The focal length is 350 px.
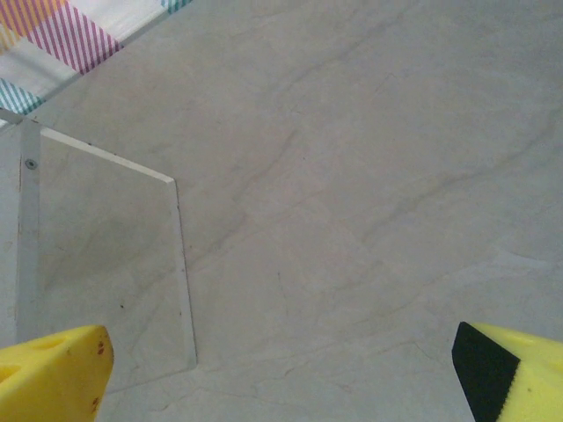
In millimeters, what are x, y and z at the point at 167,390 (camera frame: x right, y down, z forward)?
(-110, 179, 344)

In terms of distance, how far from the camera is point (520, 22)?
0.276m

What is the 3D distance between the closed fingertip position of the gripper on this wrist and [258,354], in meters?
0.239

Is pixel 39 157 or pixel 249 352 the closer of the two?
pixel 39 157

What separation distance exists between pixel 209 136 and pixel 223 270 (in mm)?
150

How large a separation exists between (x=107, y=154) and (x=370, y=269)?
258 millimetres

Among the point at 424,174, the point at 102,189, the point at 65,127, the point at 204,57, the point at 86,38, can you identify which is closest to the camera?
the point at 424,174

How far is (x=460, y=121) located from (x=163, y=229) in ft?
1.025

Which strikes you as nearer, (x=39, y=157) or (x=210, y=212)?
(x=39, y=157)

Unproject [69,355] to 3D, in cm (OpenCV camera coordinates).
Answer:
(-4.6, 3.2, 7.6)

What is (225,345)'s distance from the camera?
0.327m

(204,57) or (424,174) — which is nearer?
(424,174)

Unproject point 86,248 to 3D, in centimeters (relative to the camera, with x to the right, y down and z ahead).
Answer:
(-24.2, 4.6, 43.5)

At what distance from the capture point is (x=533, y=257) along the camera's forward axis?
9.50 inches

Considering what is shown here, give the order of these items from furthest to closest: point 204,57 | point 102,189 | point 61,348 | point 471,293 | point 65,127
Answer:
1. point 65,127
2. point 102,189
3. point 204,57
4. point 471,293
5. point 61,348

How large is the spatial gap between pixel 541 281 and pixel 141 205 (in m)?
0.390

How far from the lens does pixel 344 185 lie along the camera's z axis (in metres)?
0.310

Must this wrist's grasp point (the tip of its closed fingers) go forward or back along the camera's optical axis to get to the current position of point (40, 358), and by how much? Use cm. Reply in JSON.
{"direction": "back", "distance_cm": 2.2}

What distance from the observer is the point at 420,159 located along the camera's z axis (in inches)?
11.30

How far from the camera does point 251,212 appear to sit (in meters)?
0.345

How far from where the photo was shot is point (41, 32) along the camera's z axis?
1.493 ft

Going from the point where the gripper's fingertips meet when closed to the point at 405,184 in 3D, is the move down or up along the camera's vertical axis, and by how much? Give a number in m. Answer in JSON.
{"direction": "up", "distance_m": 0.059}

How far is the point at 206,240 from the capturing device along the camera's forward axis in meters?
0.361

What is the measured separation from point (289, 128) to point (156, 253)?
201mm

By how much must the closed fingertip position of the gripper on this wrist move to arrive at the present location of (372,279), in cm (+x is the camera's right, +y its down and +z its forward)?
(7.7, 2.0, 19.1)

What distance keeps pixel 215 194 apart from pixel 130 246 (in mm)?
127

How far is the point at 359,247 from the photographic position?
29.4 centimetres
